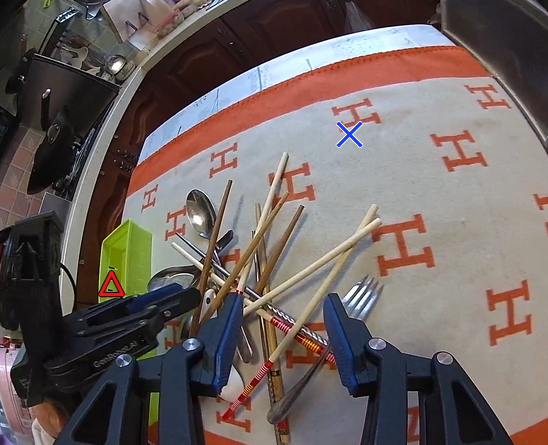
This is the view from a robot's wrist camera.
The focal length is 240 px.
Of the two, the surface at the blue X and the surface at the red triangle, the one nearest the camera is the surface at the blue X.
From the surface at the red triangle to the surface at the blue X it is 42.2 cm.
